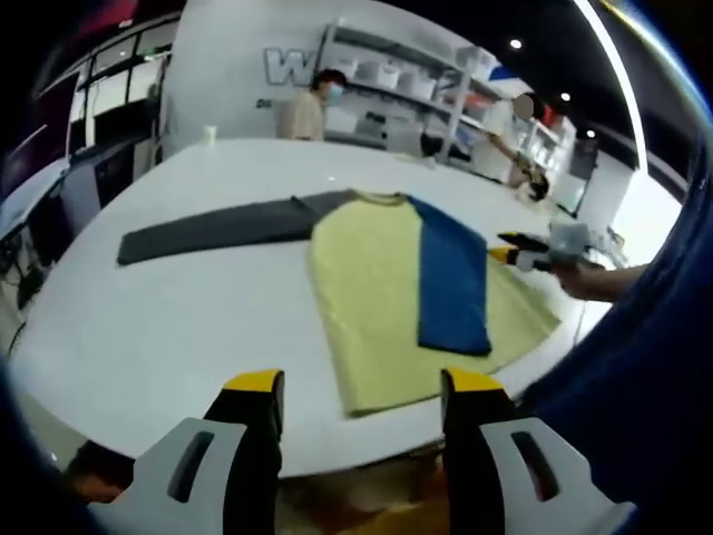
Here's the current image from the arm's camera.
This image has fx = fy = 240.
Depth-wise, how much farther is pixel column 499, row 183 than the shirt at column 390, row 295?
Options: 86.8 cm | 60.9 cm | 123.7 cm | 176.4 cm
123.7 cm

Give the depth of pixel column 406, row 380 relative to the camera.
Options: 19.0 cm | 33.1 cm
19.0 cm

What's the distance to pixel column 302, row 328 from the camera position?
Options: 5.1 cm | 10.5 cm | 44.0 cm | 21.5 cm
21.5 cm

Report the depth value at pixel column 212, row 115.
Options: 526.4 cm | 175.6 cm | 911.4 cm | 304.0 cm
175.6 cm

